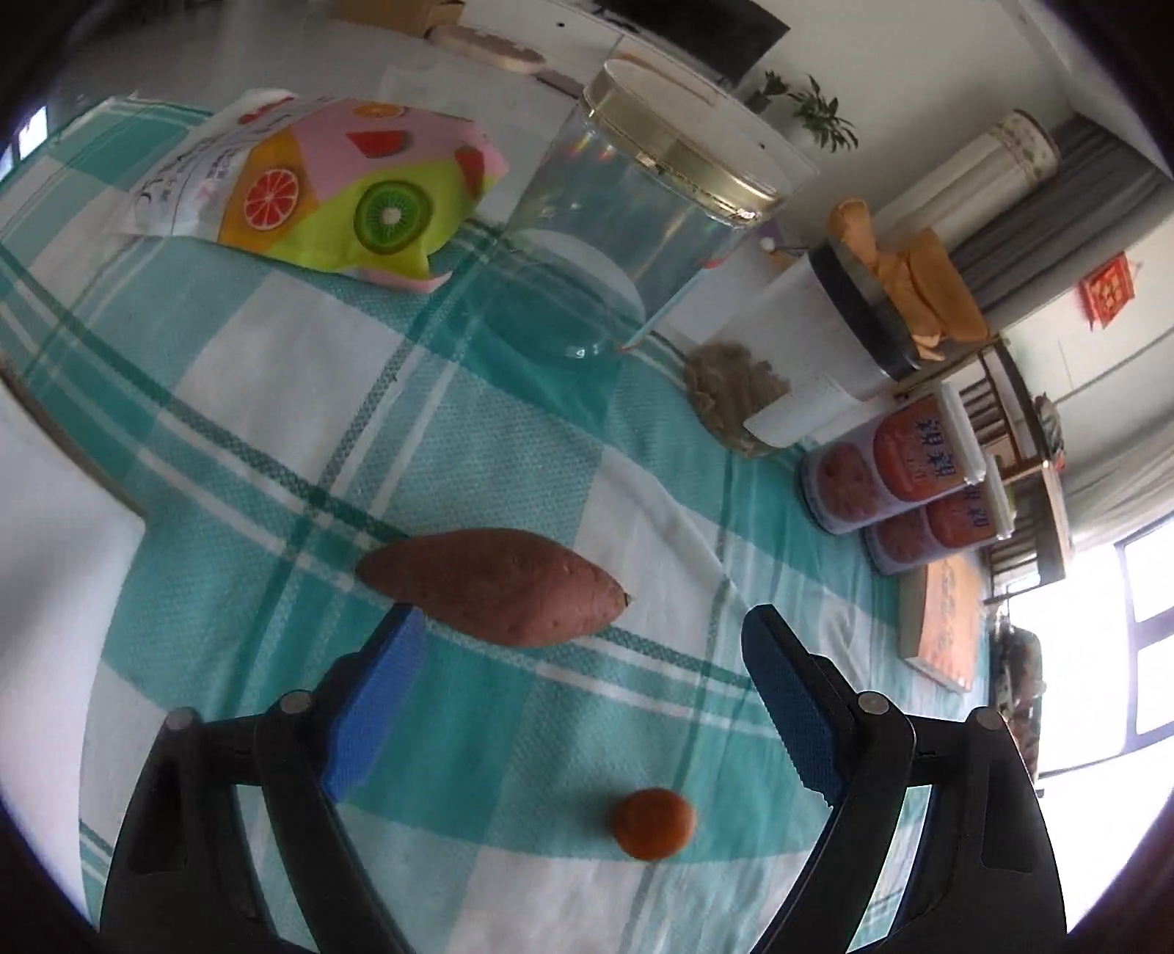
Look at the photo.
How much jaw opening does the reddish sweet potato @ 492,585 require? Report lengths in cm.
Roughly 3.6 cm.
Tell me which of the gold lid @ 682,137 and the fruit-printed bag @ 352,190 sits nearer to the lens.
The gold lid.
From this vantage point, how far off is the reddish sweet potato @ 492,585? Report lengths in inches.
Roughly 5.0 in.
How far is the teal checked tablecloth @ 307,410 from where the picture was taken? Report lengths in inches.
Roughly 5.7 in.
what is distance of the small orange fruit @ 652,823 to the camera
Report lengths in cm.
Roughly 13.1 cm.
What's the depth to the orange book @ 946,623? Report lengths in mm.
Roughly 300 mm.
